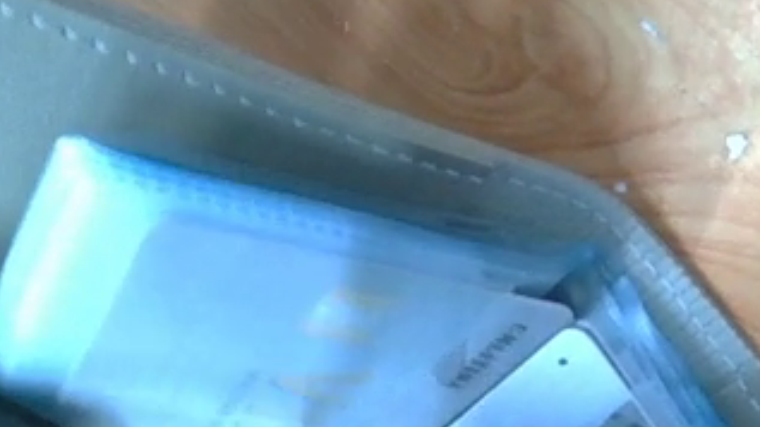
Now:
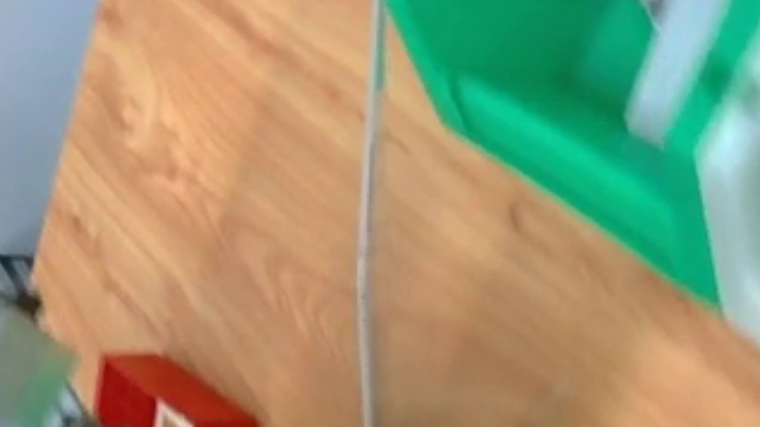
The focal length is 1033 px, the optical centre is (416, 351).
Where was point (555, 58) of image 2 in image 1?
out of view
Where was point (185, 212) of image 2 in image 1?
out of view
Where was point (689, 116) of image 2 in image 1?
out of view
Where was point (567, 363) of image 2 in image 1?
out of view
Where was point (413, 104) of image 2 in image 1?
out of view
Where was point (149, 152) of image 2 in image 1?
out of view
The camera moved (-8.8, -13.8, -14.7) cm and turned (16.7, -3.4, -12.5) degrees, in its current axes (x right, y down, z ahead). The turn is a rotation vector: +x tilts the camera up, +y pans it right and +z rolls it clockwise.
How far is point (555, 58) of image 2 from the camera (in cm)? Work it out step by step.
Match in image 1: out of view, so can't triangulate
Depth ≈ 32.8 cm
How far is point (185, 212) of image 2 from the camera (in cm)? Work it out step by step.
Match in image 1: out of view, so can't triangulate
Depth ≈ 51.6 cm
